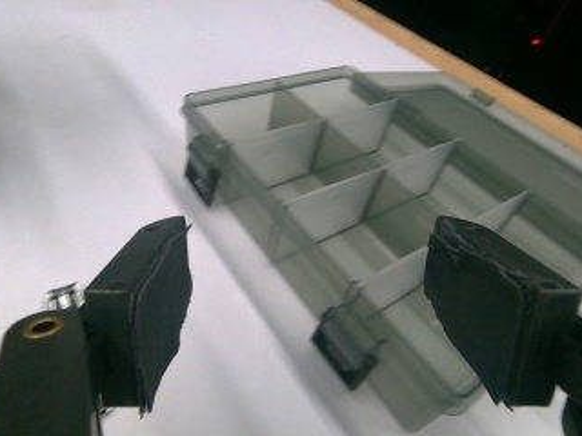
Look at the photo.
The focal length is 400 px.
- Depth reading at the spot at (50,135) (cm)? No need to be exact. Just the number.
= 24
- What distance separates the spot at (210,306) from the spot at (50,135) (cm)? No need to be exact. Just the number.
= 16
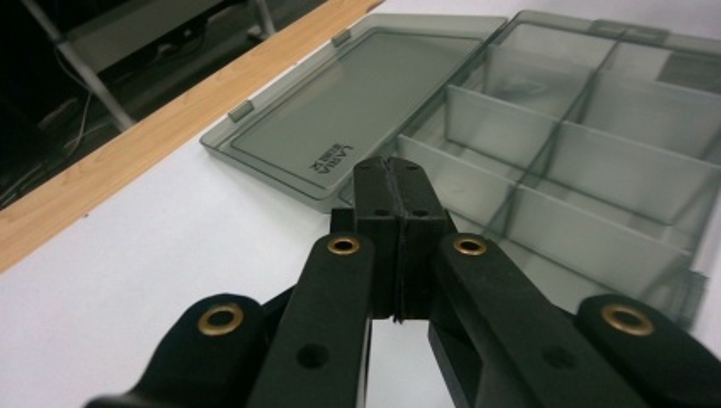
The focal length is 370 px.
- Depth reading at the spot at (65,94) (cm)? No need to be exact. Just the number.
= 155
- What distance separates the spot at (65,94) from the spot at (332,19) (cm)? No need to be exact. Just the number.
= 168
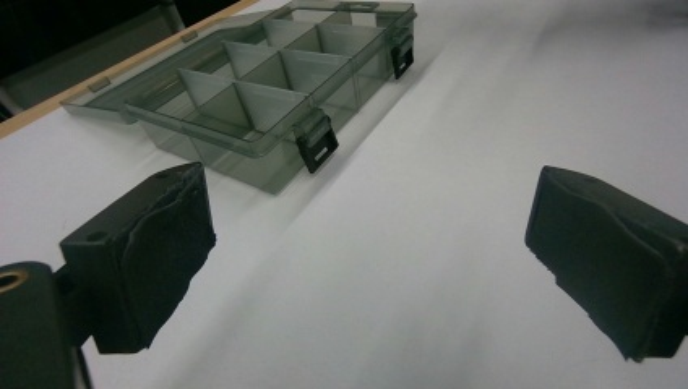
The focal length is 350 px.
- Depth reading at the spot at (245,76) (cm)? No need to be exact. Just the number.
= 24
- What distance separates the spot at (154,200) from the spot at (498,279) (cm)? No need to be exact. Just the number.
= 14
